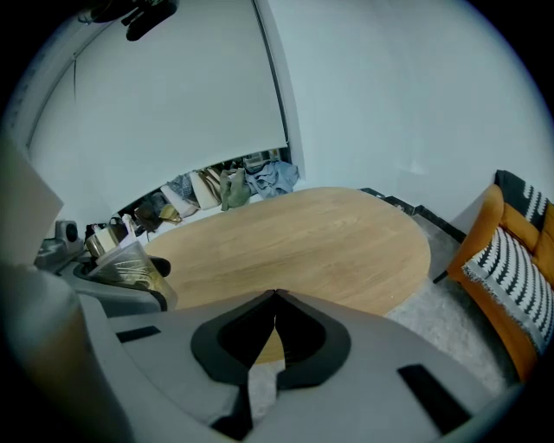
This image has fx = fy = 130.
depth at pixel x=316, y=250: 25 cm
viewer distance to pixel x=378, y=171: 89 cm
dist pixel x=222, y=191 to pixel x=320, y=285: 71 cm
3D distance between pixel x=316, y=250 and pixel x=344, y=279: 8 cm
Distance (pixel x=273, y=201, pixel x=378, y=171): 99 cm
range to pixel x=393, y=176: 94 cm
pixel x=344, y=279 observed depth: 19 cm
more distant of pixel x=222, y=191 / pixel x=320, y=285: pixel x=222, y=191
